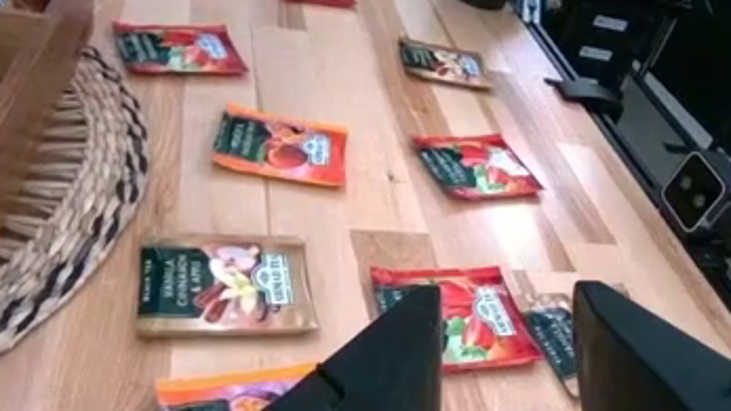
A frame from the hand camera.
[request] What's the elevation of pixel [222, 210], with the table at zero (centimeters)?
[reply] 0.0
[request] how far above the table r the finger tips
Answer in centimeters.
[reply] 17.0
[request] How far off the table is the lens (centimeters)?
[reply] 24.5
